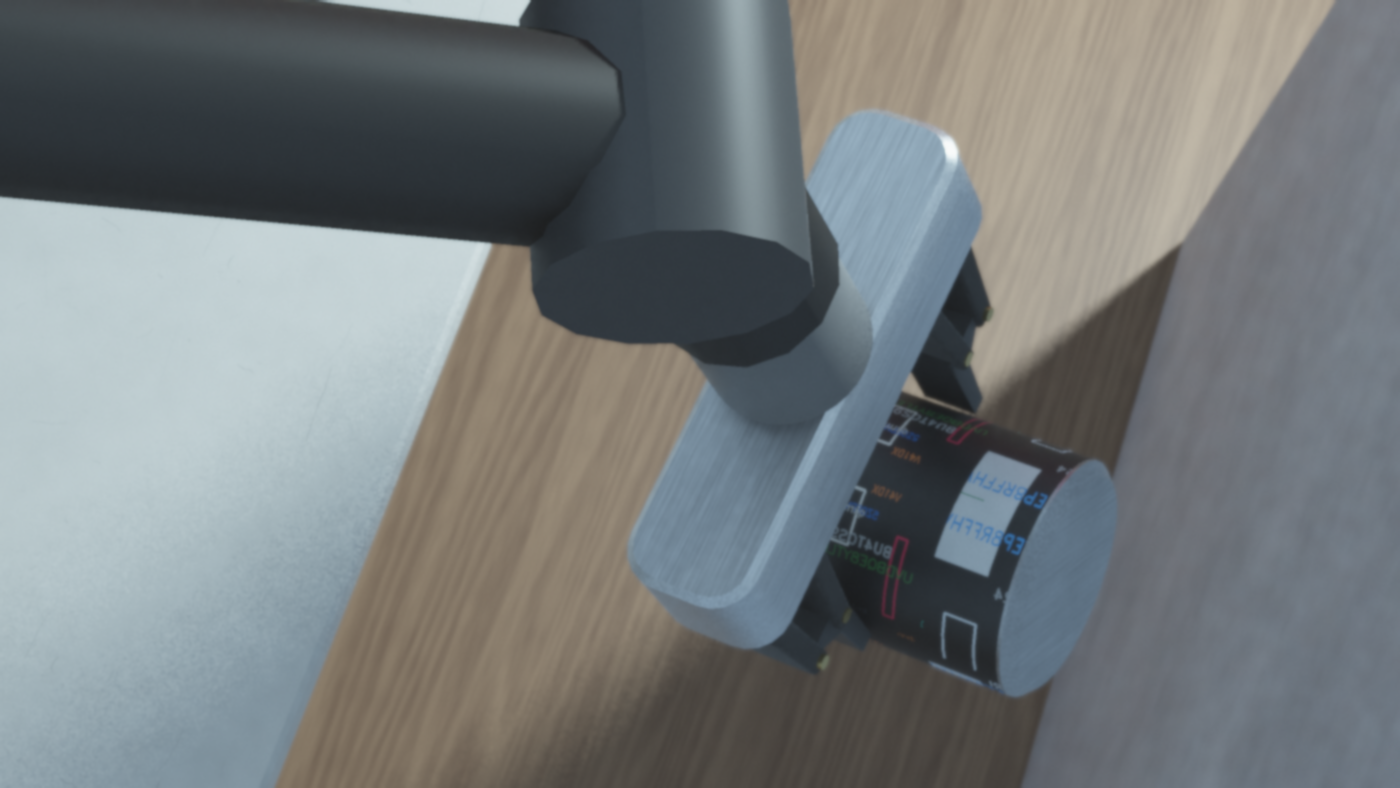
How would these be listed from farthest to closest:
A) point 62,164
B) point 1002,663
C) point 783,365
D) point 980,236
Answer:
point 980,236 > point 1002,663 > point 783,365 > point 62,164

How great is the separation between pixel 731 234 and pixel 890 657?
109.1cm

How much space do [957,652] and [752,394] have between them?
146mm

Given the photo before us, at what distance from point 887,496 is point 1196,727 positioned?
1.376 ft

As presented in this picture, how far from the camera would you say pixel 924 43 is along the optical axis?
1.915 m

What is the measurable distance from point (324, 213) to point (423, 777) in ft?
3.436

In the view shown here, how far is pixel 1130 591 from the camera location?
1.599 m

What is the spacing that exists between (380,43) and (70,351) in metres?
0.417

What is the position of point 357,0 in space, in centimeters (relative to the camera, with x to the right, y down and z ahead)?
(-12.3, -14.1, 113.1)

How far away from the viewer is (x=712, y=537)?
816 millimetres

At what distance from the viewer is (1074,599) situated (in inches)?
36.83

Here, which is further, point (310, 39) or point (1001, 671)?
point (1001, 671)

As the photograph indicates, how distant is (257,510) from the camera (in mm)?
1053

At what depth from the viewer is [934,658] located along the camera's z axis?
3.028 ft

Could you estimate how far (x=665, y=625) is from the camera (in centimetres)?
175.1

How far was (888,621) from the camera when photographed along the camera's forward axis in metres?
0.920

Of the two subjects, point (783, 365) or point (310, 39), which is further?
point (783, 365)

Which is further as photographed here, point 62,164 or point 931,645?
point 931,645

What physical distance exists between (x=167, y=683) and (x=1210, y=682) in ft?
1.536

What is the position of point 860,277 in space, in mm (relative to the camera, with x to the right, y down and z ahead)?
(42, -31, 833)

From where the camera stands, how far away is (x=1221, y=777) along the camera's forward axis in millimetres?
1202

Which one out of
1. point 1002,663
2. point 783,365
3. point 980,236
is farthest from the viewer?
point 980,236

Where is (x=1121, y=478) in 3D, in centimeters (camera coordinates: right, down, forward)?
(23.9, 4.8, 178.3)
